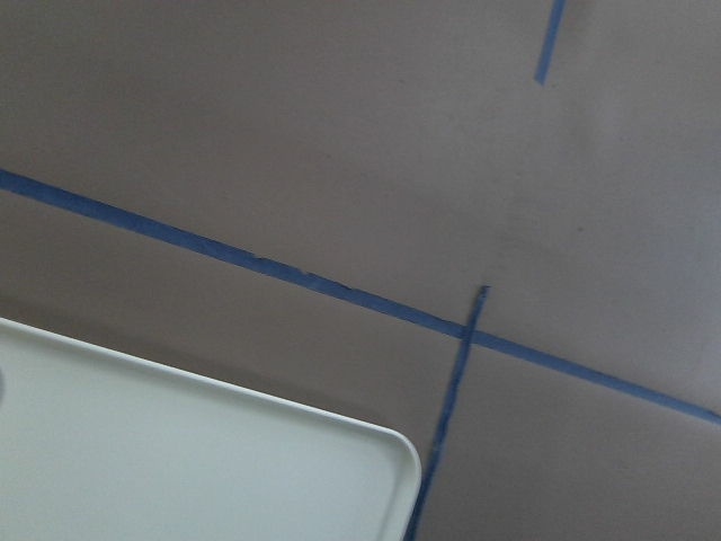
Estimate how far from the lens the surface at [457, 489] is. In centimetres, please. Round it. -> 36 cm
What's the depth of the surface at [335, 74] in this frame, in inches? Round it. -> 13 in
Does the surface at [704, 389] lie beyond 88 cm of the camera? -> no
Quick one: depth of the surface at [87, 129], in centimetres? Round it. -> 28 cm
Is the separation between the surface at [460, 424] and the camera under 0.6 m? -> yes
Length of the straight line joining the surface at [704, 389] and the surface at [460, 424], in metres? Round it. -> 0.26 m
